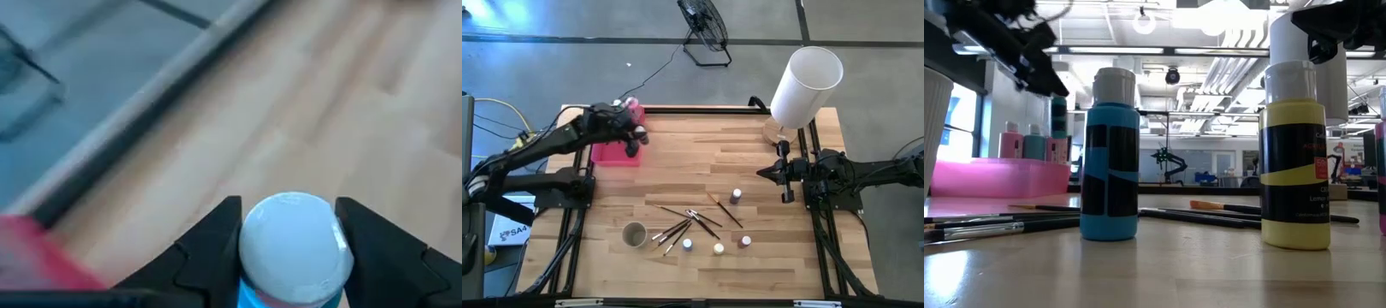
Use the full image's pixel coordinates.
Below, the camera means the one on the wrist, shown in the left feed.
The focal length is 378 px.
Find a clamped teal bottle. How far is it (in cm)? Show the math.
Location: (287, 276)
Opposite edges: (242, 272), (350, 275)
Size in the image = sqrt((350 - 242)**2 + (275 - 272)**2) = 108 px
Real size ~ 2.4 cm
Depth = focal length * real size / size in the image = 378 * 2.4 / 108 = 8.4 cm
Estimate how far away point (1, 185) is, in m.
1.30
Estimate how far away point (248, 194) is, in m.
0.33
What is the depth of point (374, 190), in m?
0.34
